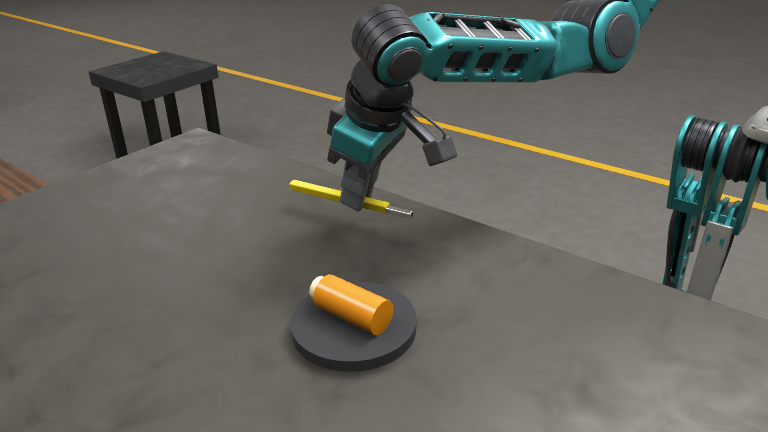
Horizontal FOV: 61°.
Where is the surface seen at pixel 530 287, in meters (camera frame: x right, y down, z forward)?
(0.153, 0.075, 0.688)

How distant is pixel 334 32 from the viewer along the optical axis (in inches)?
198.77

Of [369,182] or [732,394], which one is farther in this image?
[369,182]

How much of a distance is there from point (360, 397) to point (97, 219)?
465mm

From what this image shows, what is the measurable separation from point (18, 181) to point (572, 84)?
115.45 inches

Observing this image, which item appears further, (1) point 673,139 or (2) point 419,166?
(1) point 673,139

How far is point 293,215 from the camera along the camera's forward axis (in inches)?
32.74

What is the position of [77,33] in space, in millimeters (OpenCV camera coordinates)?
(-2410, -1435, 5163)

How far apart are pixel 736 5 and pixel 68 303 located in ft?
20.394

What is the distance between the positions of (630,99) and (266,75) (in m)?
2.177

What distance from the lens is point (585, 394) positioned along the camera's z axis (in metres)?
0.554

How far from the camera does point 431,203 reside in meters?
2.629

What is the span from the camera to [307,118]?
347.2 cm

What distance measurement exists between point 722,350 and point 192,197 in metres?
0.648

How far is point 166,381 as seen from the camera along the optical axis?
577 mm

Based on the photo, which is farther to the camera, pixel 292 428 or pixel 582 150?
pixel 582 150

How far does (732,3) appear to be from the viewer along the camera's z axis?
18.546 ft

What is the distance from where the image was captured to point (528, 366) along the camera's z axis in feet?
1.918

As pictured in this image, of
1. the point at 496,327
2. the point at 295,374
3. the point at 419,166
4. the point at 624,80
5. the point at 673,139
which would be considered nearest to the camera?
the point at 295,374

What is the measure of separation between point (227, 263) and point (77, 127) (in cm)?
308.2

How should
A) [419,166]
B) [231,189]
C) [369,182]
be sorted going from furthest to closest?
1. [419,166]
2. [231,189]
3. [369,182]

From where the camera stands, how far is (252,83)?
4.002m

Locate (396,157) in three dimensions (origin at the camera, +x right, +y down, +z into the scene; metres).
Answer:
(0.057, -0.269, 3.020)
